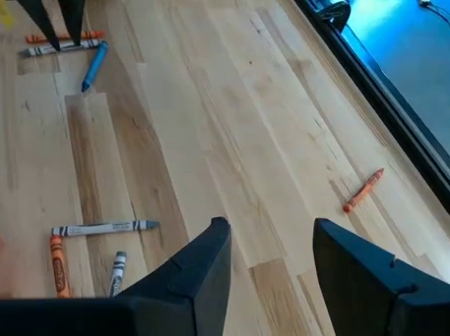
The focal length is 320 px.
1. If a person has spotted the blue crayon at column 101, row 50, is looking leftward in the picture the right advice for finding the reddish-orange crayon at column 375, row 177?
no
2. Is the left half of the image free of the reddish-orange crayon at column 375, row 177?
yes
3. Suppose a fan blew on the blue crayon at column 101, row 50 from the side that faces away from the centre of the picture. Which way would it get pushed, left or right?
right
